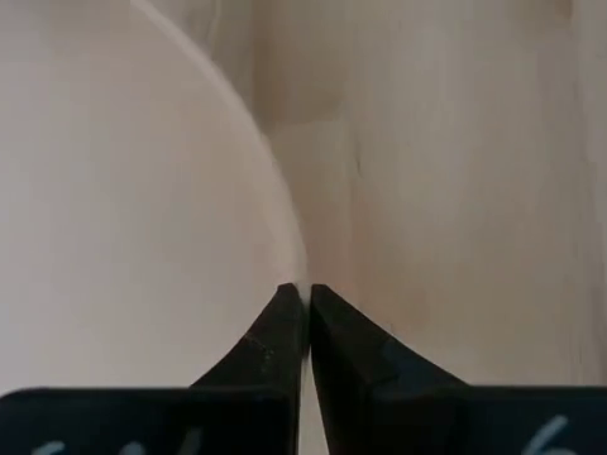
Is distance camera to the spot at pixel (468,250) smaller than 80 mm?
no
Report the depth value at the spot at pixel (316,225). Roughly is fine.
20 cm
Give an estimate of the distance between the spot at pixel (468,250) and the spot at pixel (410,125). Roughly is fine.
6 cm
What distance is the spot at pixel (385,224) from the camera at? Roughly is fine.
19 cm
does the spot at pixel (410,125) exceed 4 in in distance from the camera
yes
